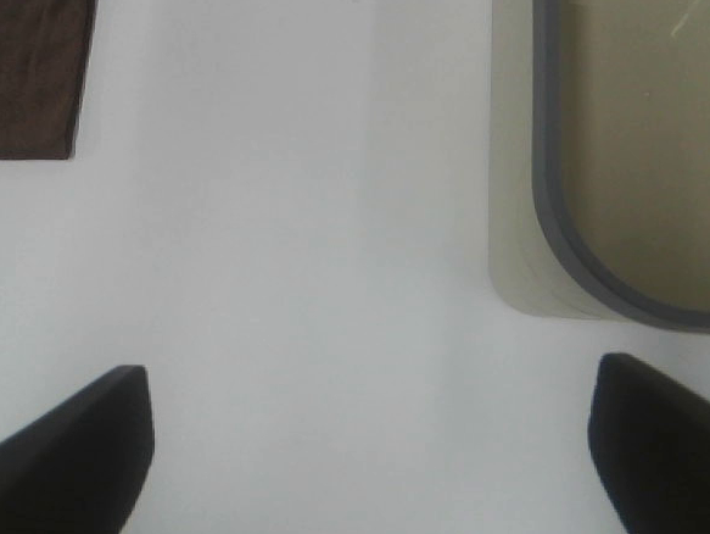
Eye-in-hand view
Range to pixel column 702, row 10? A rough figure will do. 0.42 metres
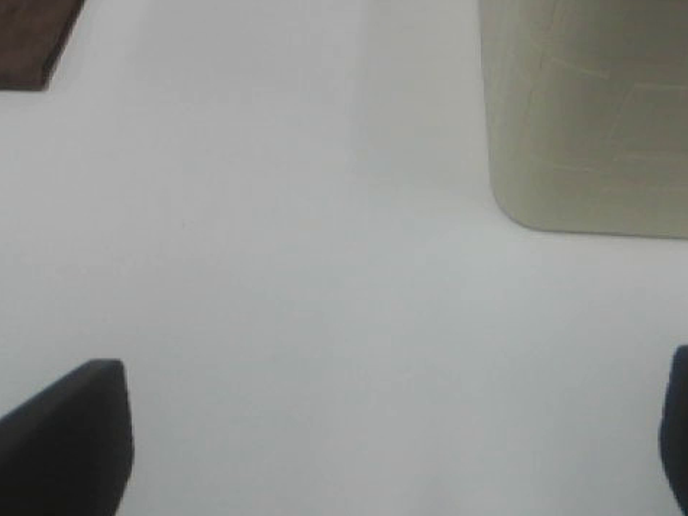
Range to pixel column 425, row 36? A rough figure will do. 0.52 metres
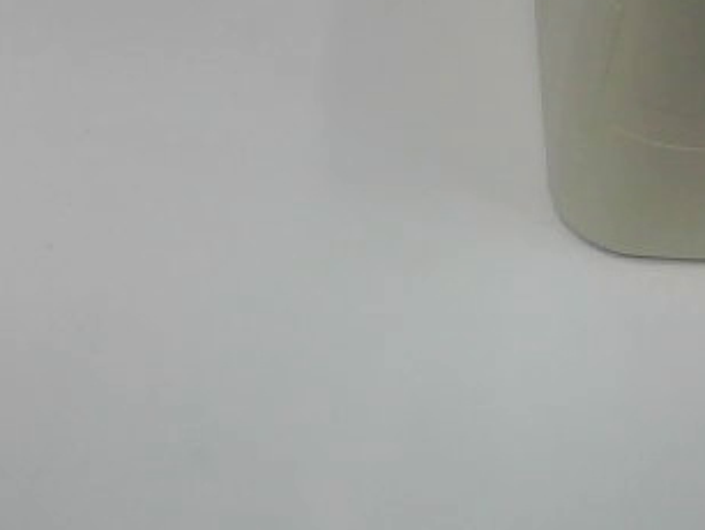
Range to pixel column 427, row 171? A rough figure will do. 0.45 metres
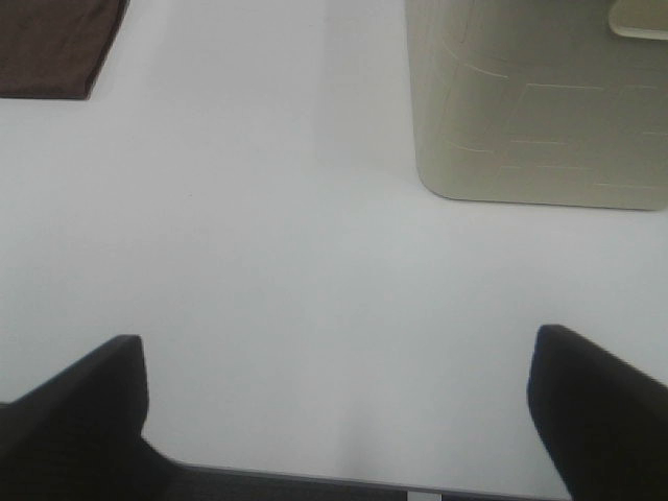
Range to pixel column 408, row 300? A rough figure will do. 0.37 metres
